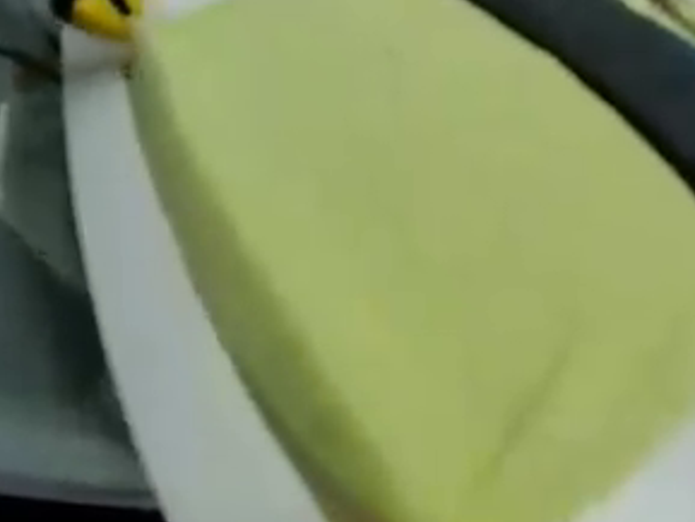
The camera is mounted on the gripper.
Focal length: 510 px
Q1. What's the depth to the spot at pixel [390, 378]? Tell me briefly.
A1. Estimated at 13.8 cm.

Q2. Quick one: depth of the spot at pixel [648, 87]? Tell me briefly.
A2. The depth is 22.8 cm.

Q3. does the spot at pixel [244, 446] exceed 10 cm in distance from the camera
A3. Yes

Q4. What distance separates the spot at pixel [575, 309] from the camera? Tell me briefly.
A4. That's 14.8 cm.

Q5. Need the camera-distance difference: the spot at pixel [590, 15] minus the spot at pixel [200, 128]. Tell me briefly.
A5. Looks like 5.3 cm.

